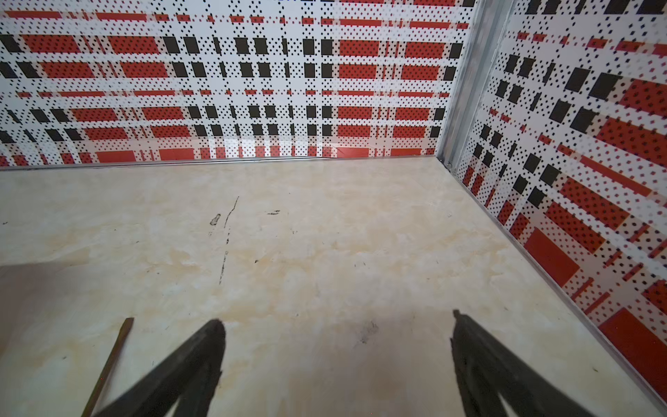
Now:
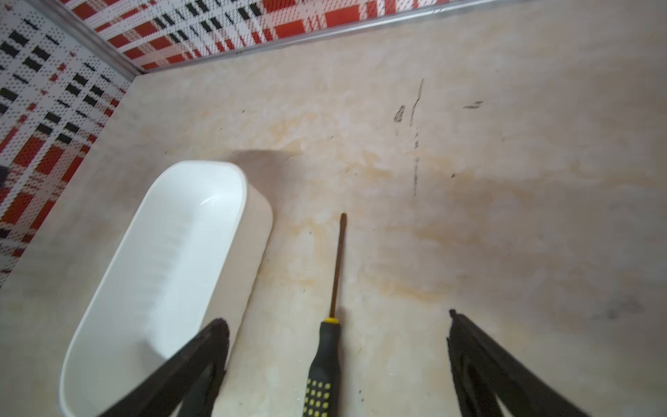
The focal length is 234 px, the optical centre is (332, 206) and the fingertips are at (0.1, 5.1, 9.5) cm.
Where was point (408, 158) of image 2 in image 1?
[218, 253]
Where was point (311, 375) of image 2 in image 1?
out of view
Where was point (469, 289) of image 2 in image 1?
[263, 359]
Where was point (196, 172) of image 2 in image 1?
out of view
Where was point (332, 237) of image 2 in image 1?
[102, 353]
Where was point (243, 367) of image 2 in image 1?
out of view
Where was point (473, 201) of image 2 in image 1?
[270, 278]
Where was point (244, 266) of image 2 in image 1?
out of view
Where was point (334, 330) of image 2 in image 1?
out of view
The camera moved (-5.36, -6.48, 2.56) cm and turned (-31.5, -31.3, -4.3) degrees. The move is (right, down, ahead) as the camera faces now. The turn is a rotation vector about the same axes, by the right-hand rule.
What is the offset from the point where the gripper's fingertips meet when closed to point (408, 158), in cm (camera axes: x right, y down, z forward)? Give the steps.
In image 1: (218, 253)
Lens distortion: small
With the camera's turn undone = (218, 253) rotated by (31.5, 31.3, 4.3) degrees = (357, 115)
Shift in x = 357 - 408 = -51 px
Pixels from centre = 357 - 332 = 25 px
Depth = (focal length * move right - pixels from centre * move ahead) / shift = (234 * (-5.36) - 25 * 2.56) / (-51) = (-1254.24 - 64) / (-51) = -1318.24 / (-51) = 25.8 cm
Right of the camera: about 8.4 cm
Down from the camera: about -4.9 cm
Offset = (right, down, depth) - fingertips = (8.4, -4.9, 25.8) - (0.1, 5.1, 9.5) = (8.3, -10.0, 16.3) cm
Is that point where the fingertips would close? no
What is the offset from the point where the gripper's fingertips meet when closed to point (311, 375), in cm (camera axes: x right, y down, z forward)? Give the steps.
In image 1: out of view, so can't triangulate
Depth by eye: about 19.2 cm
Right of the camera: about -1.7 cm
Down from the camera: about 12.9 cm
Offset = (right, down, depth) - fingertips = (-1.7, 12.9, 19.2) - (0.1, 5.1, 9.5) = (-1.8, 7.8, 9.7) cm
Is that point where the fingertips would close? no
